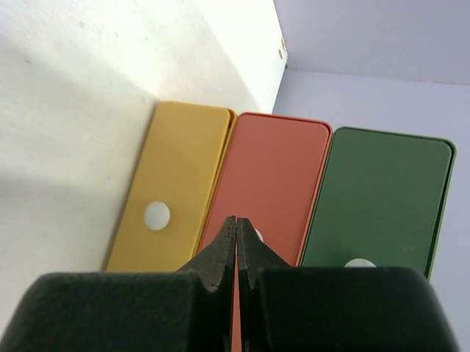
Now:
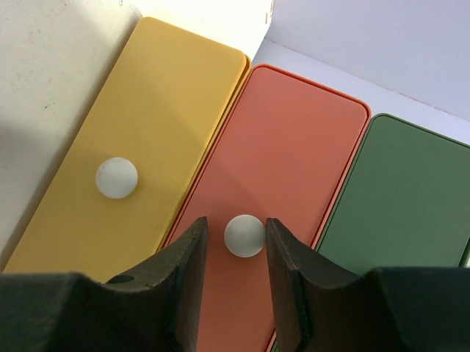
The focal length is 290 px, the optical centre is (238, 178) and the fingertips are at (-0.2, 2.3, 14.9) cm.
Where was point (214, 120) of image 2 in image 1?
[214, 164]
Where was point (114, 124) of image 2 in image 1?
[151, 179]
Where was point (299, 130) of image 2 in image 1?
[277, 155]
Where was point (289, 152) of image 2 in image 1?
[272, 174]
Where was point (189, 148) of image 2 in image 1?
[200, 187]
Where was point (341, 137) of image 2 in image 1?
[310, 154]
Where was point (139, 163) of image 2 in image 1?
[169, 203]
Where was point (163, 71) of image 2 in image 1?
[177, 135]
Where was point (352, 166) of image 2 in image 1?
[323, 175]
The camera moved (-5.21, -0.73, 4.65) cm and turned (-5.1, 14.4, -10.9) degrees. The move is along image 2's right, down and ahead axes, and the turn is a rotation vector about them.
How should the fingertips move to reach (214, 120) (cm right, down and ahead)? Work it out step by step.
Same point in image 1: (214, 164)
Lens distortion: small
Corrected for the turn = (214, 164) rotated by (5.1, -14.4, 10.9) degrees = (143, 125)
Shift in x = 143 - 214 = -71 px
Pixels from centre = 143 - 238 = -95 px
Depth = (focal length * move right - pixels from centre * move ahead) / shift = (290 * (-5.21) - (-95) * 4.65) / (-71) = (-1510.9 - (-441.75)) / (-71) = -1069.15 / (-71) = 15.1 cm
Right of the camera = (x - centre x) * depth / focal length = (214 - 238) * 15.1 / 290 = -1.2 cm
Down from the camera = (y - centre y) * depth / focal length = (120 - 178) * 15.1 / 290 = -3.0 cm
Offset = (right, down, depth) - fingertips = (-1.2, -3.0, 15.1) - (-0.2, 2.3, 14.9) = (-1.0, -5.3, 0.2) cm
Would closing now pinch that exact spot? no
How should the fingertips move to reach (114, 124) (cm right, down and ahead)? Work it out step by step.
Same point in image 1: (151, 179)
Lens distortion: small
Corrected for the turn = (151, 179) rotated by (5.1, -14.4, 10.9) degrees = (67, 126)
Shift in x = 67 - 114 = -47 px
Pixels from centre = 67 - 238 = -171 px
Depth = (focal length * move right - pixels from centre * move ahead) / shift = (290 * (-5.21) - (-171) * 4.65) / (-47) = (-1510.9 - (-795.15)) / (-47) = -715.75 / (-47) = 15.2 cm
Right of the camera = (x - centre x) * depth / focal length = (114 - 238) * 15.2 / 290 = -6.5 cm
Down from the camera = (y - centre y) * depth / focal length = (124 - 178) * 15.2 / 290 = -2.8 cm
Offset = (right, down, depth) - fingertips = (-6.5, -2.8, 15.2) - (-0.2, 2.3, 14.9) = (-6.3, -5.1, 0.3) cm
Would closing now pinch that exact spot? no
